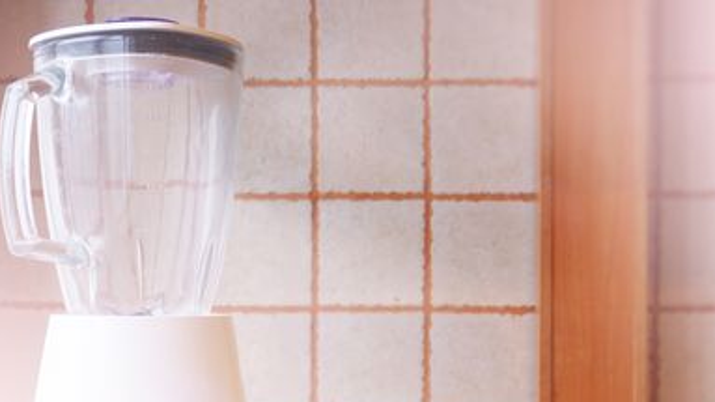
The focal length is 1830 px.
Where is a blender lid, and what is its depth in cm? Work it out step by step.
Position in the image: (142, 40)
Opposite edges: (34, 36), (241, 45)
Apparent span = √((241 − 34)² + (45 − 36)²) = 207 px
Physical span ≈ 13.7 cm
Depth = focal length × physical span / apparent span = 1830 × 13.7 / 207 = 121.1 cm
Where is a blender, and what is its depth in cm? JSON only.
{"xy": [127, 300], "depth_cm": 128.4}
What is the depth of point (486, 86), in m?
1.481
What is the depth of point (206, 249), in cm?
132.0
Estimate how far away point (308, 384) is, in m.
1.485
